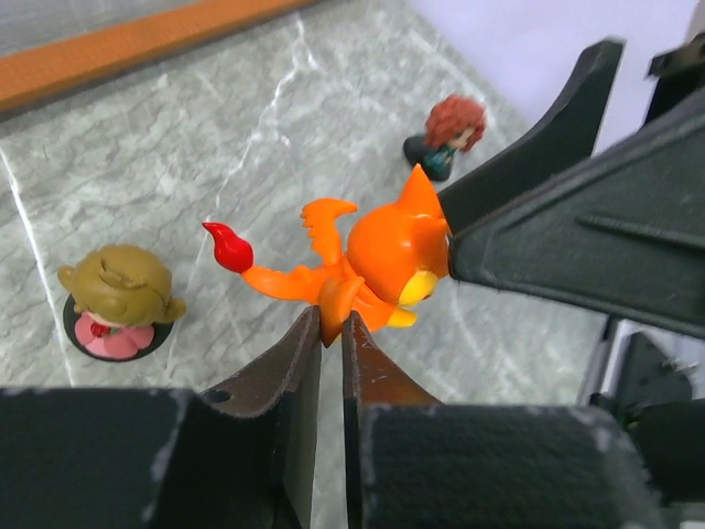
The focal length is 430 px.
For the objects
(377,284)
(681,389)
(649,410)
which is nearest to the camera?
(377,284)

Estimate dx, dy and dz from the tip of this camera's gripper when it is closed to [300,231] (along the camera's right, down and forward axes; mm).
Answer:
(-26, -40, 119)

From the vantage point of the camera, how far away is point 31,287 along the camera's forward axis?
0.193 meters

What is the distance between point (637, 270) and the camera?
4.53 inches

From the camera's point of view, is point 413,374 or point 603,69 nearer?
point 603,69

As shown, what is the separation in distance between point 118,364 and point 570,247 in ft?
0.624

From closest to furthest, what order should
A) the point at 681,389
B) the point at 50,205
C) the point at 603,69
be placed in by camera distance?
the point at 603,69 → the point at 50,205 → the point at 681,389

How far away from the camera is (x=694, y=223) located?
0.110 metres

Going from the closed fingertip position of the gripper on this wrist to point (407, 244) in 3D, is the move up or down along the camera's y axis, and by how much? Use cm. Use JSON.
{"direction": "up", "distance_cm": 2.5}

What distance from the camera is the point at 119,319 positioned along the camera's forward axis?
160 millimetres

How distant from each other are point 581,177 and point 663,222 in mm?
24

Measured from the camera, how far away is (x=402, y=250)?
14.3 centimetres

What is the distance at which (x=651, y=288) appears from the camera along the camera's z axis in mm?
116

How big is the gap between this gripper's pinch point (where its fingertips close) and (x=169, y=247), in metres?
0.124

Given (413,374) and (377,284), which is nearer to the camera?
(377,284)

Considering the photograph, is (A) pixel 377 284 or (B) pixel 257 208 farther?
(B) pixel 257 208

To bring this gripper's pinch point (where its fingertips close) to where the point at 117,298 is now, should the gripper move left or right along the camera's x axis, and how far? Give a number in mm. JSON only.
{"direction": "left", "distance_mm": 79}

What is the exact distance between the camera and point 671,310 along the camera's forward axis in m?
0.115

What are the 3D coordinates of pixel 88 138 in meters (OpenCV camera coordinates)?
(-0.144, -0.071, 0.234)

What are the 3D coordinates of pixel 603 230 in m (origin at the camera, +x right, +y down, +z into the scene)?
(0.067, -0.010, 0.113)

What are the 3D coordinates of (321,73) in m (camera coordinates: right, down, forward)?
(-0.024, -0.154, 0.341)

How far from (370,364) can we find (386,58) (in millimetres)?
361

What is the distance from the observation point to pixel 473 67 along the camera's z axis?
0.451 metres

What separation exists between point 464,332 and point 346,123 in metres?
0.177

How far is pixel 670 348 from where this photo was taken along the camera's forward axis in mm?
376

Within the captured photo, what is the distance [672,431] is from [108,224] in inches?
14.23

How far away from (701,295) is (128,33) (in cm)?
29.4
